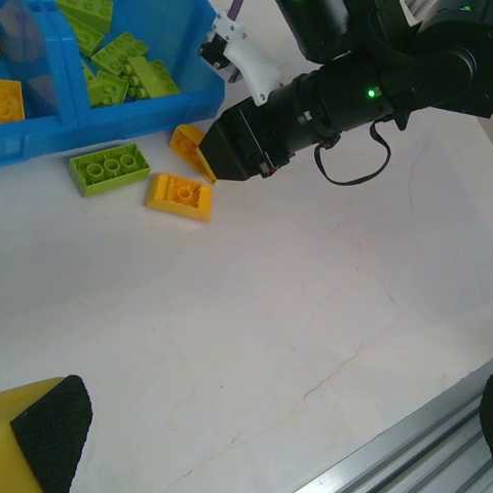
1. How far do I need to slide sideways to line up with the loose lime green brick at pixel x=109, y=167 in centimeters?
left by 15.9
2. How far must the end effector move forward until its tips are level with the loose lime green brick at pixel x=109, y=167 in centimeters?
29.8
